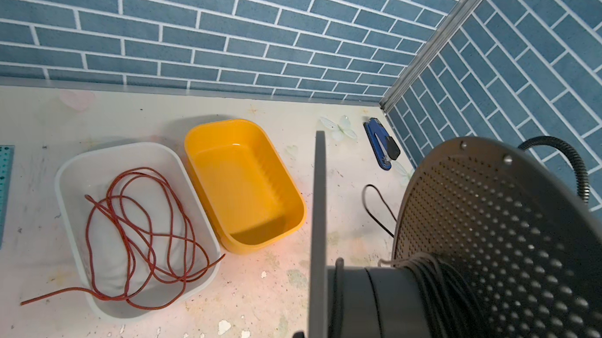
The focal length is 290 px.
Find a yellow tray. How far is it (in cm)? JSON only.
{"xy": [247, 191], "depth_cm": 58.7}
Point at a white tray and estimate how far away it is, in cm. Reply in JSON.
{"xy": [85, 176], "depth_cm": 45.0}
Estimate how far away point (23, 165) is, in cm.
44.7
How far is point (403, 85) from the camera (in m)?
0.952
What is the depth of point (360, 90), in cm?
93.0
